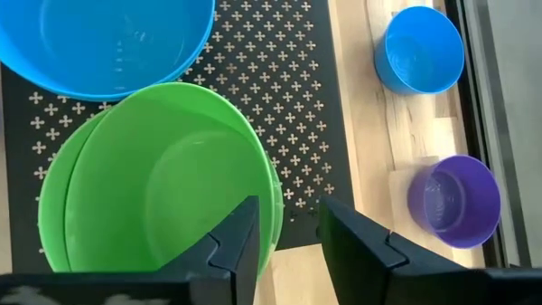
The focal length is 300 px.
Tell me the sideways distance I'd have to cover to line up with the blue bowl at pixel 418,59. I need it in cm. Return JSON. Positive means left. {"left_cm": -20.7}
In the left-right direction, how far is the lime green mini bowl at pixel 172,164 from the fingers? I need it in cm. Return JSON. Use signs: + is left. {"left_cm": 7.0}
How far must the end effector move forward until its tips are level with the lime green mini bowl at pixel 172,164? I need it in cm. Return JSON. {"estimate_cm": 7.4}
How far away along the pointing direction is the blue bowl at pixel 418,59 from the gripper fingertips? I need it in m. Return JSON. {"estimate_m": 0.357}
